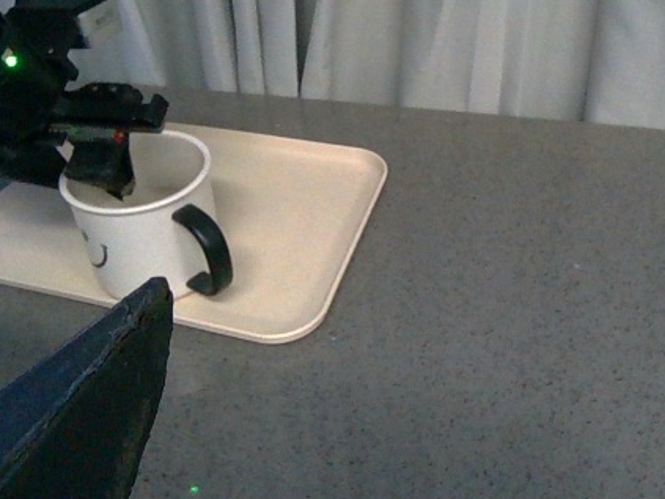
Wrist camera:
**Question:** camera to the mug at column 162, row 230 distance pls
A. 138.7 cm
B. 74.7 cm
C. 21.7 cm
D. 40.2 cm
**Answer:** D. 40.2 cm

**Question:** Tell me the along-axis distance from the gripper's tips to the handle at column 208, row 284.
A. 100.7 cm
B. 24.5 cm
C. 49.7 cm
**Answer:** B. 24.5 cm

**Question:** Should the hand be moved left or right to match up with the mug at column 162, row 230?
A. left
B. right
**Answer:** A. left

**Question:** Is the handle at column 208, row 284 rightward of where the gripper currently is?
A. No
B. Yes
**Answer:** A. No

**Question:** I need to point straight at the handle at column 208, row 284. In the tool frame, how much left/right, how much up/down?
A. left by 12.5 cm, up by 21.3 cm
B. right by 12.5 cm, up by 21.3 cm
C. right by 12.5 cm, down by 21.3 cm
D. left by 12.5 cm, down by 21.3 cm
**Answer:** D. left by 12.5 cm, down by 21.3 cm

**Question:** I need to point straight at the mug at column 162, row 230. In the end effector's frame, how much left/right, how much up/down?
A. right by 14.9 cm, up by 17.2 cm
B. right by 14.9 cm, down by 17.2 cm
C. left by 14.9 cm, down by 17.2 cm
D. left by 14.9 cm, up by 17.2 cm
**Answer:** C. left by 14.9 cm, down by 17.2 cm

